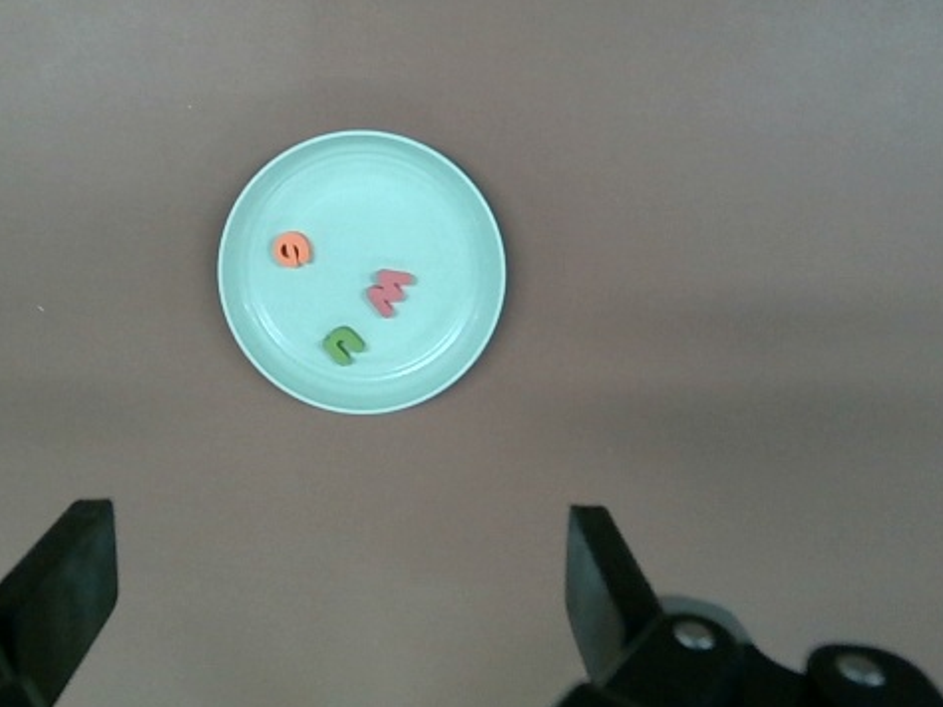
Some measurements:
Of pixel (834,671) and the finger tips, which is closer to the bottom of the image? pixel (834,671)
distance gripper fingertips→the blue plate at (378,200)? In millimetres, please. 389
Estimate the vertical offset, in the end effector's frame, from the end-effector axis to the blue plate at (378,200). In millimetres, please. 45 up
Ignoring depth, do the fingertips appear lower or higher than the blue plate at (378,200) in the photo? lower
